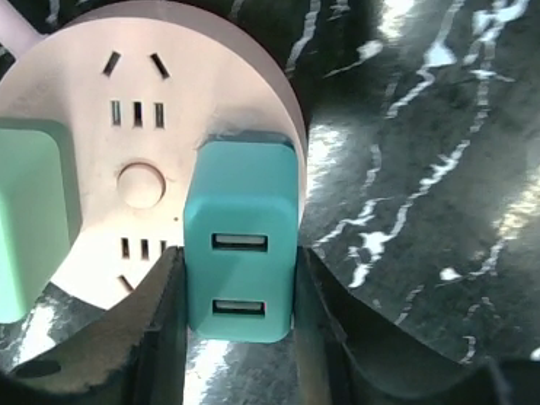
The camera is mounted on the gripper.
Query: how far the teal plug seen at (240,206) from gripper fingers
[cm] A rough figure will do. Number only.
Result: 3
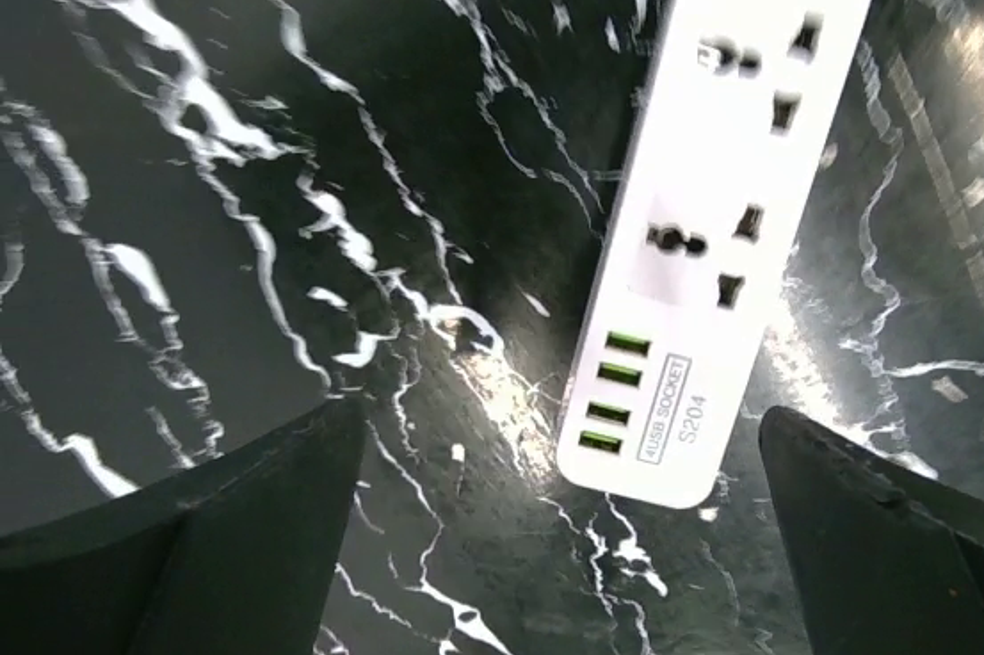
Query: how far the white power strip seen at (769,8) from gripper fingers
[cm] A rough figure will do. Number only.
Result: 12
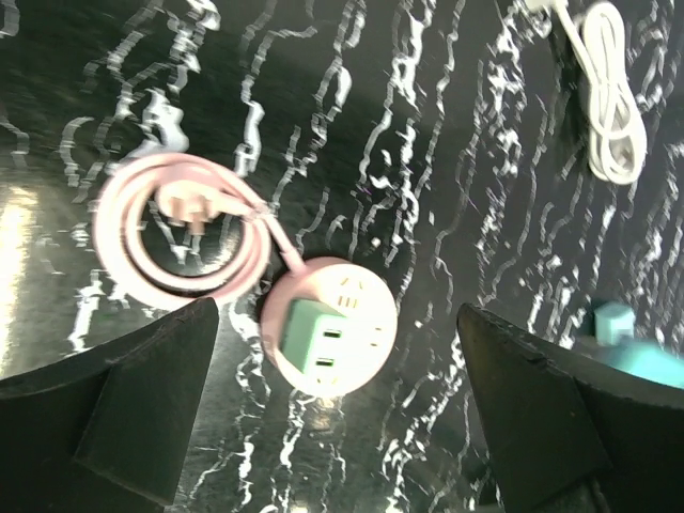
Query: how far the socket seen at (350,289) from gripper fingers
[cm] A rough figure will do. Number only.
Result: 15
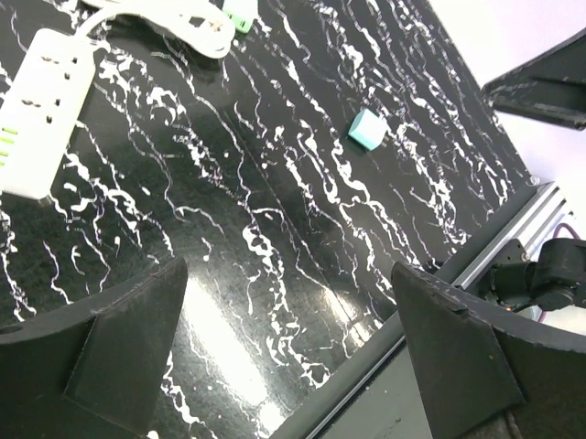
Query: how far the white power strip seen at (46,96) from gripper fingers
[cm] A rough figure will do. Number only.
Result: 32
